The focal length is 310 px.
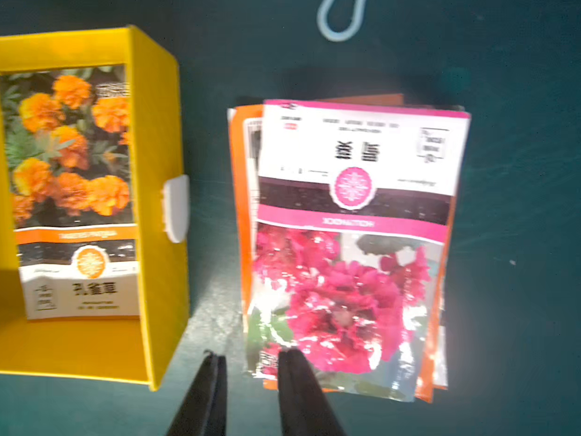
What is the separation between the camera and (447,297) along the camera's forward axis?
0.236 metres

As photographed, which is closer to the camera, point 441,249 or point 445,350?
point 441,249

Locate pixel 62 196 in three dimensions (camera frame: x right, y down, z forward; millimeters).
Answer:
(-154, -14, 192)

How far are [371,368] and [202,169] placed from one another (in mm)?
162

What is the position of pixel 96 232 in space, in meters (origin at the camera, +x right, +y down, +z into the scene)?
(-0.133, 0.009, 0.199)

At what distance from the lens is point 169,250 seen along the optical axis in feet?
0.615

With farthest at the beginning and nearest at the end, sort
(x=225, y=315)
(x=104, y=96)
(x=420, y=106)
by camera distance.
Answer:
(x=225, y=315)
(x=420, y=106)
(x=104, y=96)

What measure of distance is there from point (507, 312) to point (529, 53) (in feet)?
0.505

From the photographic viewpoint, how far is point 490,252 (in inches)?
9.04

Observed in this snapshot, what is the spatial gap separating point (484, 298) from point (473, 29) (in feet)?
0.529

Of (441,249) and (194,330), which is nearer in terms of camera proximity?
(441,249)

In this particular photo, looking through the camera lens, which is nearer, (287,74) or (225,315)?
(287,74)

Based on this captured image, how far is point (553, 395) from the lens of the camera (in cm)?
25.1

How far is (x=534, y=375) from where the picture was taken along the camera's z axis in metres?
0.248

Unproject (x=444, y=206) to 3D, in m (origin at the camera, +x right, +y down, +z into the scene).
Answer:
(0.082, -0.007, 0.186)

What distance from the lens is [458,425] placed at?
0.255 m

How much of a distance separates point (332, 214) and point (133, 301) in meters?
0.150

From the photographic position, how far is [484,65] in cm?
20.6

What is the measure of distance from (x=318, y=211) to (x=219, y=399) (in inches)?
4.78

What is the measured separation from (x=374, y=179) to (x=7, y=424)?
0.361m

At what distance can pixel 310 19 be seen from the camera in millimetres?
198

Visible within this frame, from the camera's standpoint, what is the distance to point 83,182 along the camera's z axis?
0.191 meters

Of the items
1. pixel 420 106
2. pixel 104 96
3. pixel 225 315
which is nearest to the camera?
pixel 104 96
